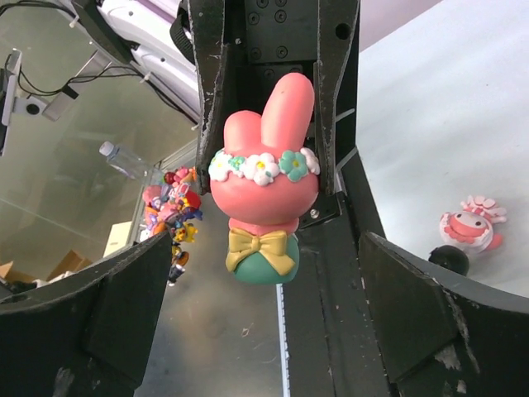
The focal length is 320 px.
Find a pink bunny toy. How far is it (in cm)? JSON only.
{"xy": [263, 173], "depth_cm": 10.8}
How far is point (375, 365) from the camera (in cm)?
34.2
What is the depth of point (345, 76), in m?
0.173
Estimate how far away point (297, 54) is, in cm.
17.8
